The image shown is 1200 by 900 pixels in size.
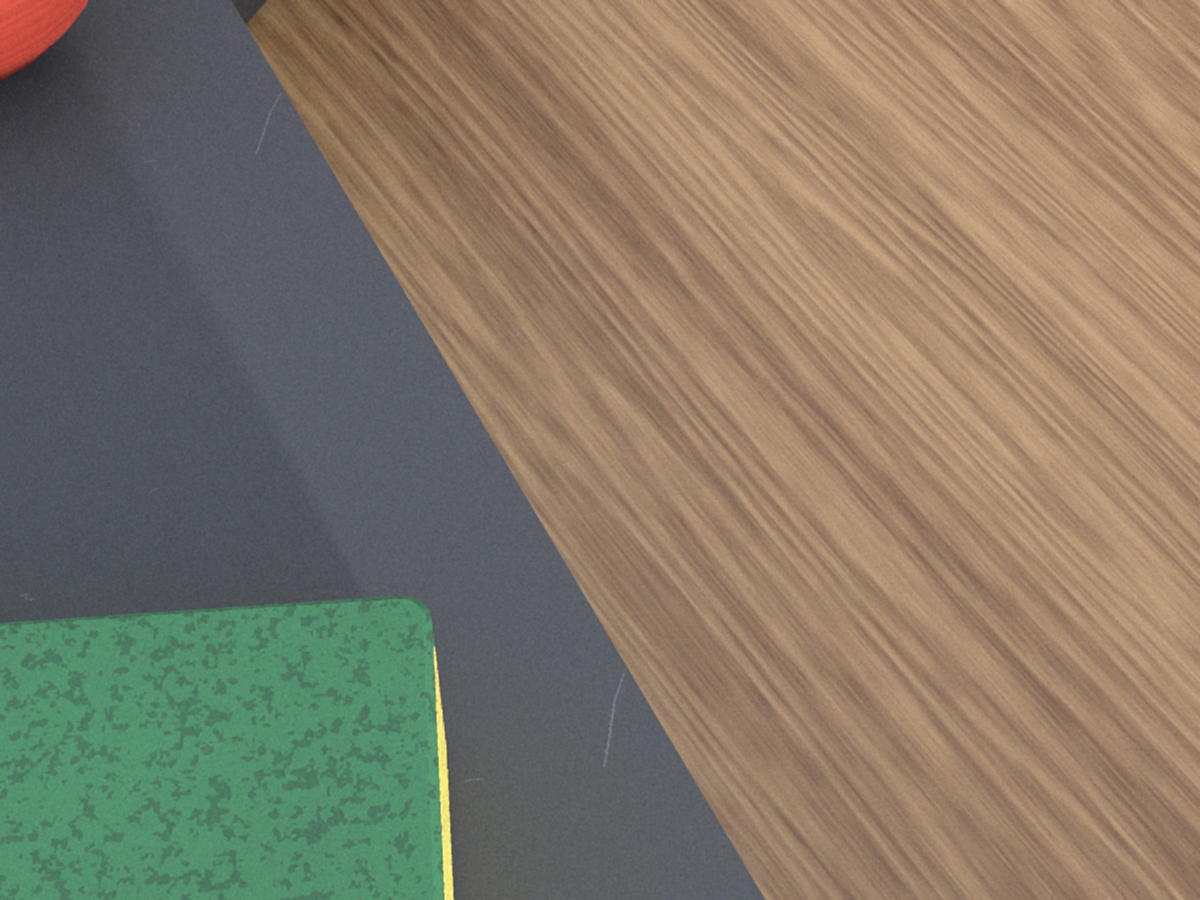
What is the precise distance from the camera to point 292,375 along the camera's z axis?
0.963ft

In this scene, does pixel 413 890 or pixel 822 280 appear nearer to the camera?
pixel 413 890

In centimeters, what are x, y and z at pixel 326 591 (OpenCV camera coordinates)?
(-3.9, 2.0, 27.1)

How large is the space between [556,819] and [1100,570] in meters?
0.261

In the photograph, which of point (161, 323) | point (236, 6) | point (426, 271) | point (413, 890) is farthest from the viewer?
point (236, 6)

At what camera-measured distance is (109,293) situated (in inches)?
11.90

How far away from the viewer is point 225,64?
0.332m

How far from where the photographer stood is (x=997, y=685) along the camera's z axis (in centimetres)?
45.8

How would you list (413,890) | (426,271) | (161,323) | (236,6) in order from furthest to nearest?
(236,6)
(426,271)
(161,323)
(413,890)

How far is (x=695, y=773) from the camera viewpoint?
44.3cm

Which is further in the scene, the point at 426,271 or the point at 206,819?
the point at 426,271

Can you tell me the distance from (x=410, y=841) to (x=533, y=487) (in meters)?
0.281

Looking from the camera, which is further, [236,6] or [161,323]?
[236,6]

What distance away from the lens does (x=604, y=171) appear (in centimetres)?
55.2

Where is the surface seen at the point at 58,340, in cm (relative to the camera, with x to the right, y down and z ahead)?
(-8.5, -1.7, 29.7)

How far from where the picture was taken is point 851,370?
512 mm

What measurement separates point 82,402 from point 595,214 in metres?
0.271

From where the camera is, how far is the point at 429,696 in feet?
0.721

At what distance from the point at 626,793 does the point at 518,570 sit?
0.038 metres

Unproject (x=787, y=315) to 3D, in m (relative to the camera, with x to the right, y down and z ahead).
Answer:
(0.052, -0.037, 0.522)

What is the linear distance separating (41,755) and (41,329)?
0.335 ft

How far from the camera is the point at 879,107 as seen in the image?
0.569m

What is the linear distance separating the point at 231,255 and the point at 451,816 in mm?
105
